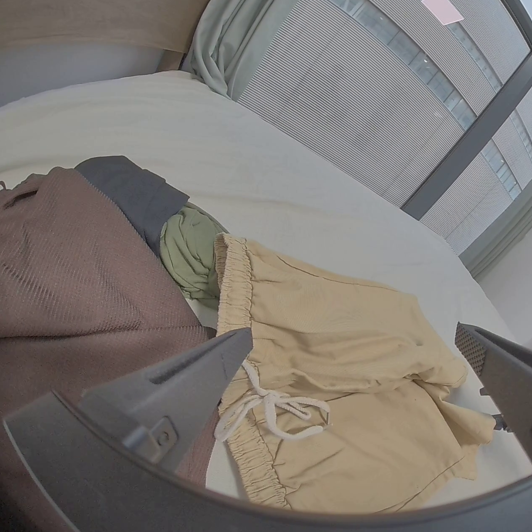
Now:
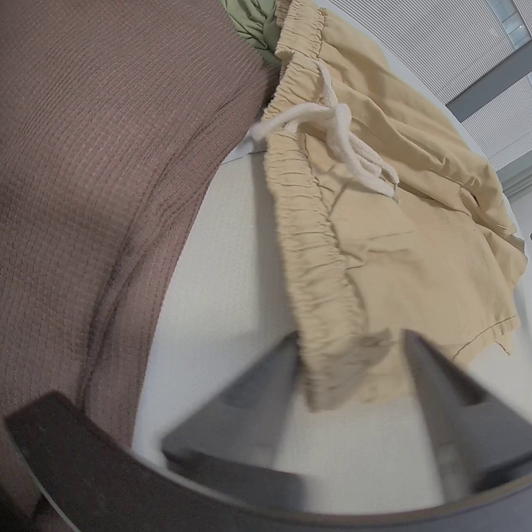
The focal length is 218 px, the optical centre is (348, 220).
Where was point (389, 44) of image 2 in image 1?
[345, 160]
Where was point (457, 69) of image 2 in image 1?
[409, 170]
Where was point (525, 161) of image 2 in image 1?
[490, 234]
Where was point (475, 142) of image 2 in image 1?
[439, 230]
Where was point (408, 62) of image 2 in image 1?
[364, 173]
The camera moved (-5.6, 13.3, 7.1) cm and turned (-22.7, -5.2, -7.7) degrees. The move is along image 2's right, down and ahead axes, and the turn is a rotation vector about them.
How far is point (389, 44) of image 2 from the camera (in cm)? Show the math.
In image 1: (345, 160)
Lens distortion: too large to triangulate
Depth ≈ 96.7 cm
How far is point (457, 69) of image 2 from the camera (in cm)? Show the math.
In image 1: (409, 170)
Lens distortion: too large to triangulate
Depth ≈ 108.0 cm
